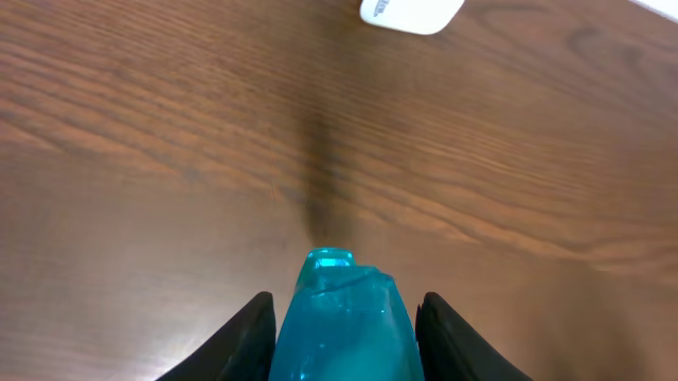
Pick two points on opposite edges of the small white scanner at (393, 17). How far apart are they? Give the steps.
True size ≈ 8.4 cm
Endpoints: (361, 17), (451, 17)
Size in pixels = 451 − 361 = 90 px
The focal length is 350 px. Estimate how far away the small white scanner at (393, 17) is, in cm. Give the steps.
Distance from the camera = focal length × true size / size in pixels = 350 × 8.4 / 90 = 32.7 cm
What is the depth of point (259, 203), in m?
0.29
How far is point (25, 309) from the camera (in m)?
0.24
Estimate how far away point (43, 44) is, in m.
0.26
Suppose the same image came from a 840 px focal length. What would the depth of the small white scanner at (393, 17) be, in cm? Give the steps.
Distance from the camera = focal length × true size / size in pixels = 840 × 8.4 / 90 = 78.4 cm
